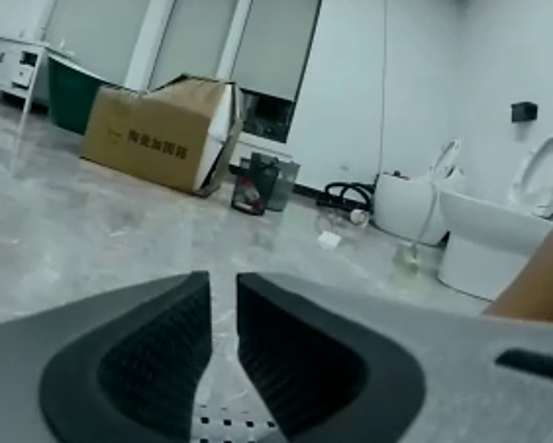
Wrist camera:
Does point (220, 26) fall at a range of less than 20ft from the camera?
Answer: Yes.
How far from the camera would you say point (302, 22) is?
Answer: 8.9ft.
What is the distance between point (224, 2) and point (481, 167), measured point to point?
Answer: 10.0ft.
Using depth, how far is point (465, 304) from point (220, 26)?
Answer: 10.5ft.
how much behind point (481, 167) is point (224, 2)
Answer: 1.1ft.
How far are point (302, 22) and point (199, 185) from each other?
Answer: 7.7ft.
For this image, determine the depth of point (199, 185).
Answer: 5.1ft.
